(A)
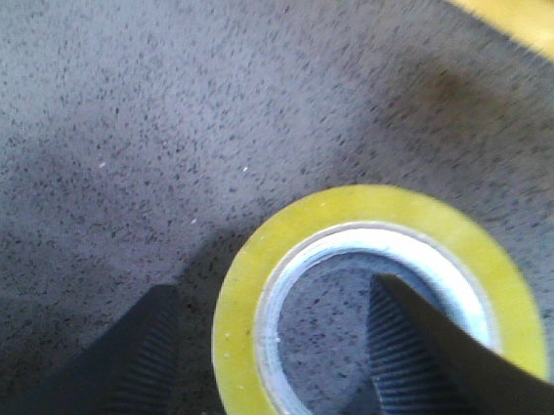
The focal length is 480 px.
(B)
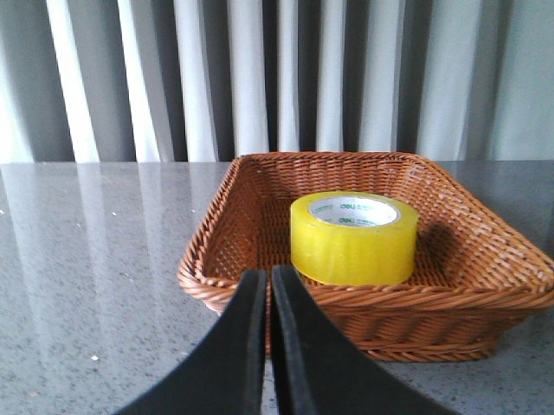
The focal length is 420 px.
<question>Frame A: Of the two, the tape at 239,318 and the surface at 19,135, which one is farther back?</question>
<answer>the surface at 19,135</answer>
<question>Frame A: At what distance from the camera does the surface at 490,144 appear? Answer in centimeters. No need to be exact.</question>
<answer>23 centimeters</answer>
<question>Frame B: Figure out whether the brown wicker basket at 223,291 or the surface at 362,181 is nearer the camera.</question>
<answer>the brown wicker basket at 223,291</answer>
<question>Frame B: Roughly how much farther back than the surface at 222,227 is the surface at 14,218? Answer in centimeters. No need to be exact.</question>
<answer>17 centimeters</answer>
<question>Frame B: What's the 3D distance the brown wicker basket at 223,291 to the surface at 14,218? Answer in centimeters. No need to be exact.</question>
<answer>41 centimeters</answer>
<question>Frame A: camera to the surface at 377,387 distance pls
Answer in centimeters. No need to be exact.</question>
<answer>11 centimeters</answer>
